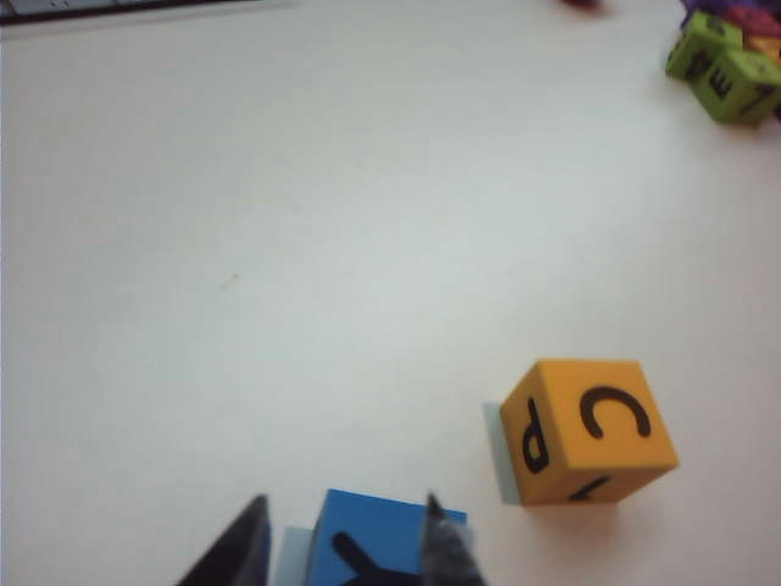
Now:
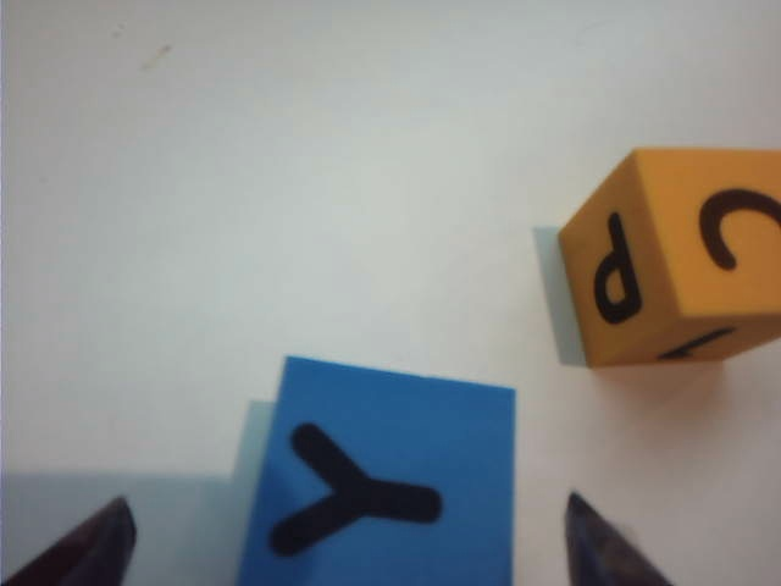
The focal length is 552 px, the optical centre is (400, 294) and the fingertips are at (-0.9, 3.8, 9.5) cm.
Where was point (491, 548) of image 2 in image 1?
out of view
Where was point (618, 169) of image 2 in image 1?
[530, 370]
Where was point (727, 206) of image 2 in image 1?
[597, 397]
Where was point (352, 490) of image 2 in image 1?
[368, 574]
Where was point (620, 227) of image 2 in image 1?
[534, 408]
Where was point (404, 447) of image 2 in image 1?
[399, 548]
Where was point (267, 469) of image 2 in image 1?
[317, 561]
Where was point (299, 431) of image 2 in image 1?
[336, 537]
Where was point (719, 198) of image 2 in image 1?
[591, 392]
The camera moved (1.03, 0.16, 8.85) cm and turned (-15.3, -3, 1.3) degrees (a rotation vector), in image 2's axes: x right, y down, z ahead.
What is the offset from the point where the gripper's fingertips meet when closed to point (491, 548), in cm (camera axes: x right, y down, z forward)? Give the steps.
In image 1: out of view, so can't triangulate
Estimated depth ≈ 10.6 cm
Right of the camera = (x − centre x) × depth ÷ focal length = (491 − 400) × 10.6 ÷ 552 = 1.7 cm
Down from the camera = (y − centre y) × depth ÷ focal length = (548 − 294) × 10.6 ÷ 552 = 4.9 cm
Offset = (right, down, depth) − fingertips = (1.7, 4.9, 10.6) − (-0.9, 3.8, 9.5) = (2.6, 1.1, 1.1) cm
Between the fingers? maybe
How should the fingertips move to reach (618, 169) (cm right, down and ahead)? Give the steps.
In image 1: (530, 370)
Lens distortion: small
Without the rotation = (530, 370) rotated by (15.3, 3, -1.3) degrees = (561, 218)
Shift in x = 561 − 618 = -57 px
Pixels from centre = 561 − 400 = 161 px
Depth = (focal length × move right − pixels from centre × move ahead) ÷ shift = (552 × 1.03 − 161 × 8.85) ÷ (-57) = (568.56 − 1424.85) ÷ (-57) = -856.29 ÷ (-57) = 15.0 cm
Right of the camera = (x − centre x) × depth ÷ focal length = (618 − 400) × 15.0 ÷ 552 = 5.9 cm
Down from the camera = (y − centre y) × depth ÷ focal length = (169 − 294) × 15.0 ÷ 552 = -3.4 cm
Offset = (right, down, depth) − fingertips = (5.9, -3.4, 15.0) − (-0.9, 3.8, 9.5) = (6.8, -7.2, 5.5) cm
Between the fingers? no
